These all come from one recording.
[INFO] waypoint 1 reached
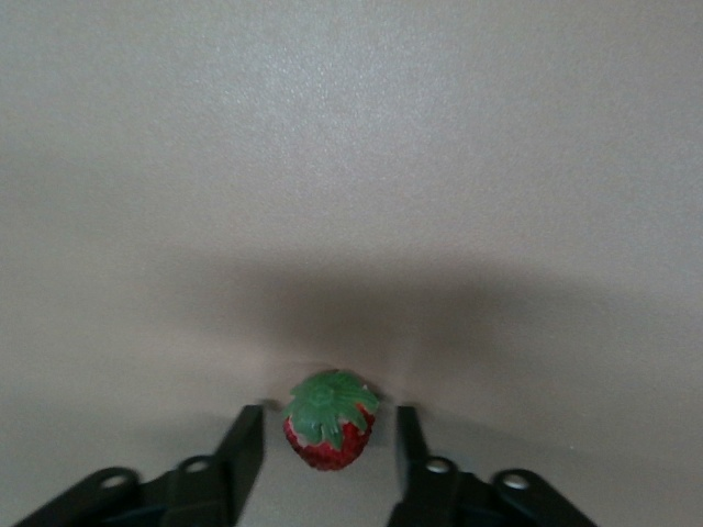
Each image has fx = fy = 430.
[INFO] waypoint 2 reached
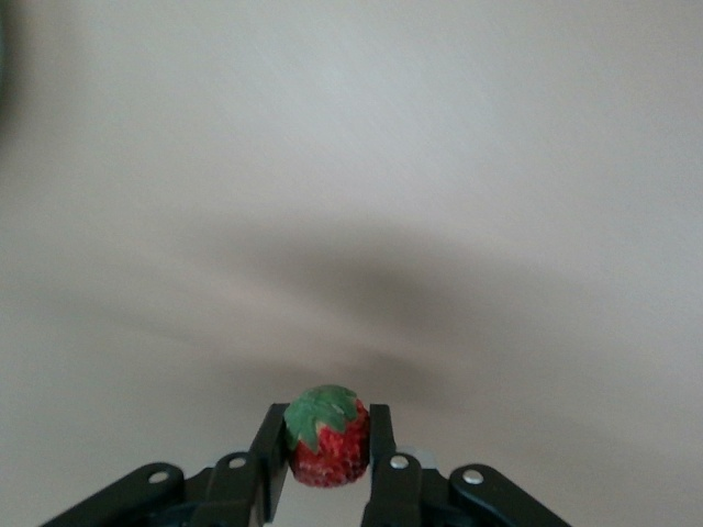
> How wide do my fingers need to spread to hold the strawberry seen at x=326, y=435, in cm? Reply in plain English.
The strawberry seen at x=326, y=435: about 2.7 centimeters.
